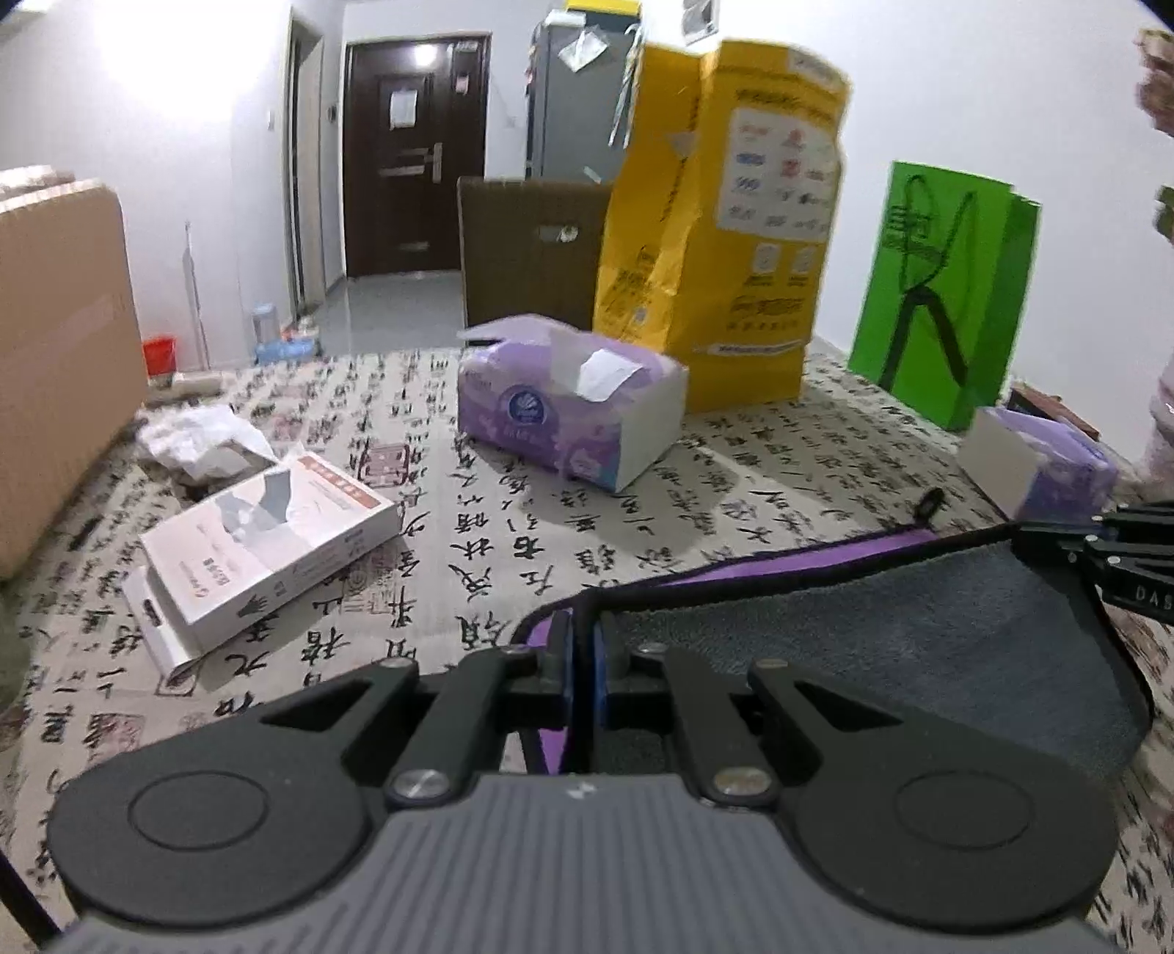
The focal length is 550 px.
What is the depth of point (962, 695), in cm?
19.3
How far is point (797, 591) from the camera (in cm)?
25.6
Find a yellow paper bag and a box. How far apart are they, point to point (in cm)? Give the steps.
Yellow paper bag: pixel (727, 187), depth: about 33.6 cm
Box: pixel (585, 405), depth: about 31.8 cm
Offset across the image: about 19.3 cm
Depth offset = 33.6 - 31.8 = 1.8 cm
Straight-line distance = sqrt(offset across the image^2 + depth offset^2) = sqrt(19.3^2 + 1.8^2) = 19.4 cm
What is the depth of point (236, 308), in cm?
215.8
